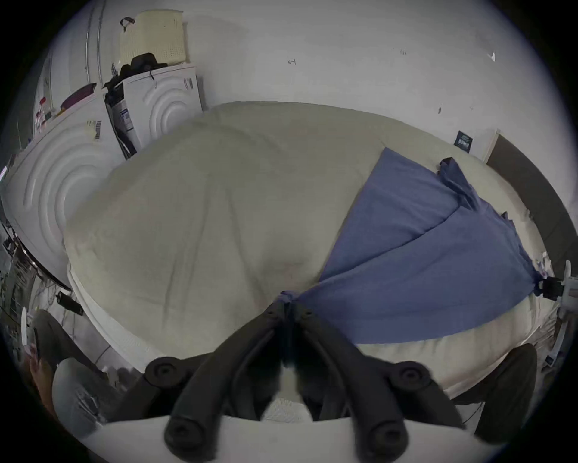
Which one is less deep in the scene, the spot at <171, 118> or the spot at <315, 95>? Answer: The spot at <171, 118>.
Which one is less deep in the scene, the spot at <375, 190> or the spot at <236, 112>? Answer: The spot at <375, 190>.
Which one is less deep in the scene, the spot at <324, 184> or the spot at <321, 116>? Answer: The spot at <324, 184>.
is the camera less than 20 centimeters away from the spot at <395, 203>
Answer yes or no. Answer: No.
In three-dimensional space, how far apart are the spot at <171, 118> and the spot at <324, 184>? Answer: 93.0 centimeters.
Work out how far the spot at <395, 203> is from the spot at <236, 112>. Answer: 74.2 centimeters.
